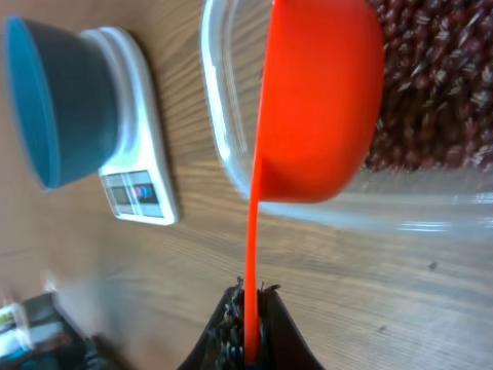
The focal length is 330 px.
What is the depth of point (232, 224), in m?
0.30
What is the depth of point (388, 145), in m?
0.15
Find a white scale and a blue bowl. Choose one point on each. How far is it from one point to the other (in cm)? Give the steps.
White scale: at (135, 176), depth ≈ 37.5 cm
Blue bowl: at (58, 70), depth ≈ 27.4 cm
Difference in the image plane ≈ 8.9 cm
Depth difference = 37.5 - 27.4 = 10.1 cm
Distance = sqrt(difference in the image plane^2 + depth difference^2) = sqrt(8.9^2 + 10.1^2) = 13.5 cm
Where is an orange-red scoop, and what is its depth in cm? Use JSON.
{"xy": [321, 81], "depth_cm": 9.1}
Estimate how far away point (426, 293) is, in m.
0.18
